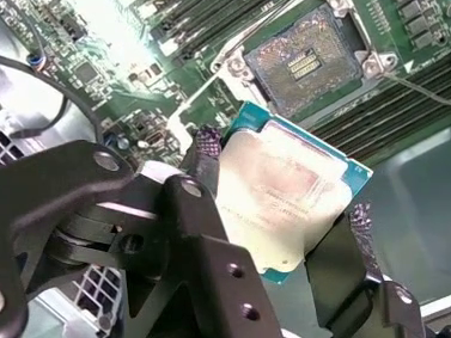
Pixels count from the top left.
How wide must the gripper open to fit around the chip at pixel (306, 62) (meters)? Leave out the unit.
0.059
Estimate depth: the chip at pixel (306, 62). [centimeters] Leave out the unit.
29.9
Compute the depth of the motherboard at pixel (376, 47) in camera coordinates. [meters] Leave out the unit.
0.294
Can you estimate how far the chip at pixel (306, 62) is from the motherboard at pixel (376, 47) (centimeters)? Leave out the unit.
4.4
